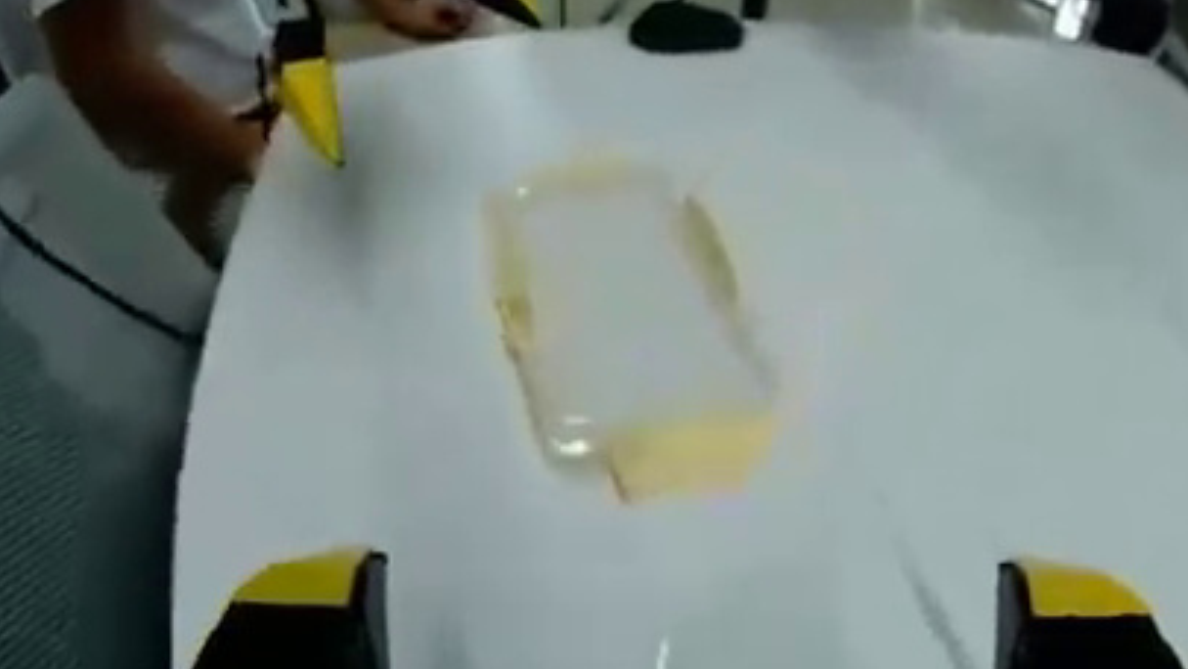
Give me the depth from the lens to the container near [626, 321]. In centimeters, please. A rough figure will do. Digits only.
29

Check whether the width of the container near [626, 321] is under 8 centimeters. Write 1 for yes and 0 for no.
0

